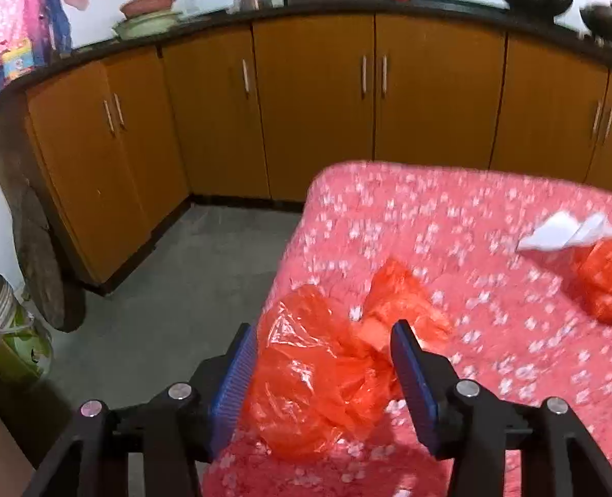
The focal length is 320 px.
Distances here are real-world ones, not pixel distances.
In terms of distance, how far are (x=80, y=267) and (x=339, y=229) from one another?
972 mm

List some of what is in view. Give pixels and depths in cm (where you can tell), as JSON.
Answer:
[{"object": "metal bin", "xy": [1, 326]}, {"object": "crumpled orange plastic bag", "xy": [326, 372], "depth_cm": 13.1}, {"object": "red flowered table", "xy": [582, 411]}]

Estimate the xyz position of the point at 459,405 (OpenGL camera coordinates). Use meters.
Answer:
(0.038, -0.040, -0.066)

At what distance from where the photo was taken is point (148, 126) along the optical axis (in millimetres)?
961

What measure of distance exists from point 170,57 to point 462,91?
0.979m

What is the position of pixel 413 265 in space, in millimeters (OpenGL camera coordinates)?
(86, -14, -242)

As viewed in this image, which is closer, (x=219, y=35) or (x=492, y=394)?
(x=492, y=394)

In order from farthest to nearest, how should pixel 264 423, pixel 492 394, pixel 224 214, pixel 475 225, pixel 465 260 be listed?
pixel 224 214, pixel 475 225, pixel 465 260, pixel 264 423, pixel 492 394

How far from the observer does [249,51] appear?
2.765 ft

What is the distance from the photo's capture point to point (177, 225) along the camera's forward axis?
1.255 metres

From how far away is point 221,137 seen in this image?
1.067m

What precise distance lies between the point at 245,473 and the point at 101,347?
91.6 cm

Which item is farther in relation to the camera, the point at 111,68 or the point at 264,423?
the point at 111,68

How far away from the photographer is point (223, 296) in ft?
3.076

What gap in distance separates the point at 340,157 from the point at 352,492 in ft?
3.177

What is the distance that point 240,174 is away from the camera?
1147mm

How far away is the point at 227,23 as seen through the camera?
0.794 m

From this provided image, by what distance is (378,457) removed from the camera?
0.133 m
